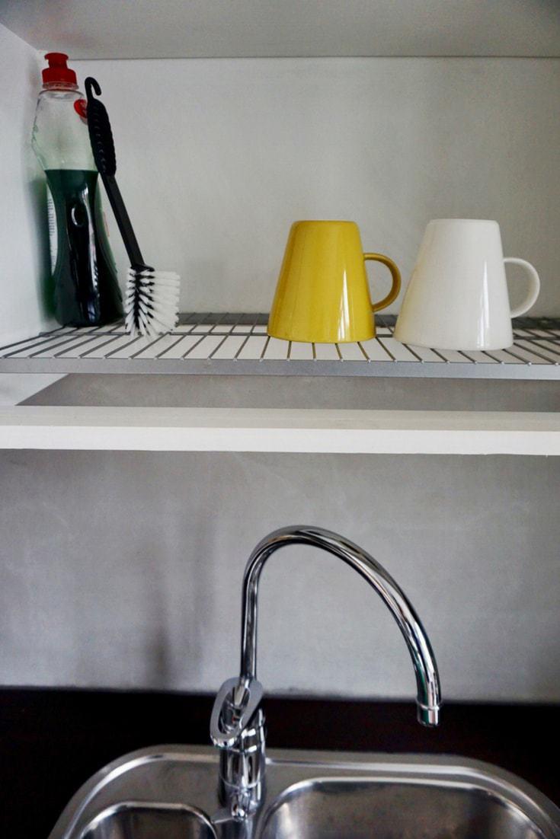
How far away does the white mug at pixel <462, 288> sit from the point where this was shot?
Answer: 59.6 cm
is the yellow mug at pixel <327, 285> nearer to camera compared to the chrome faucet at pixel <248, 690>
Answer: Yes
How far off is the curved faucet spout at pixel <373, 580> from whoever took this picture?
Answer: 67.2 cm
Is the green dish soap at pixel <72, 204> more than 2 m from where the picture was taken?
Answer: No
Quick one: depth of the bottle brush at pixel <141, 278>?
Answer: 65.5 cm
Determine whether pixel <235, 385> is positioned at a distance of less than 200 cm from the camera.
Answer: Yes
